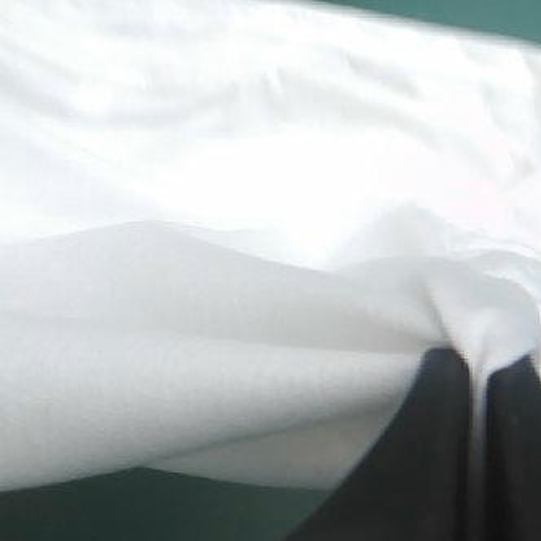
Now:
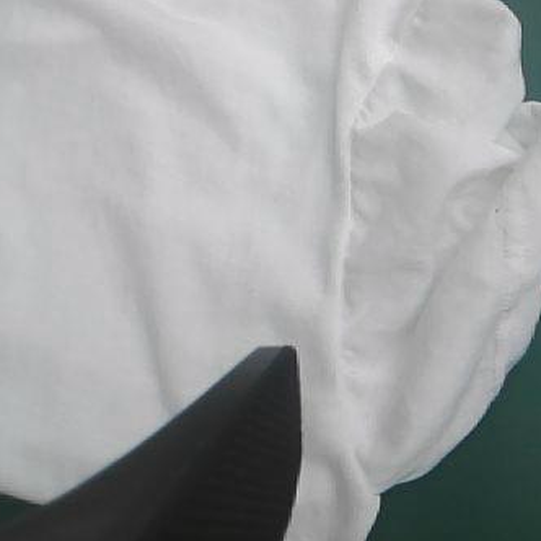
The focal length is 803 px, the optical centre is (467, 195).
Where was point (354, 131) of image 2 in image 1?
out of view
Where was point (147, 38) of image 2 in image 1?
out of view
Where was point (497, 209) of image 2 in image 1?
out of view
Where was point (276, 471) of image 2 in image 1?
on the gripper
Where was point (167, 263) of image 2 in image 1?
out of view
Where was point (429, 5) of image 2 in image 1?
out of view
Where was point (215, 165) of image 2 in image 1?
out of view
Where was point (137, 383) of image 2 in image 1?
out of view
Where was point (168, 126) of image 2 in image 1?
out of view
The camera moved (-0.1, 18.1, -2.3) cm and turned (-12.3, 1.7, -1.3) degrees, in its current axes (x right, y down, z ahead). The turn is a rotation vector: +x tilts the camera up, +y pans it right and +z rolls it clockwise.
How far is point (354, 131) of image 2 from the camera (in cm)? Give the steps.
In image 1: out of view, so can't triangulate
Depth ≈ 32.7 cm
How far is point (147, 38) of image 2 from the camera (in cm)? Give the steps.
In image 1: out of view, so can't triangulate
Depth ≈ 32.6 cm
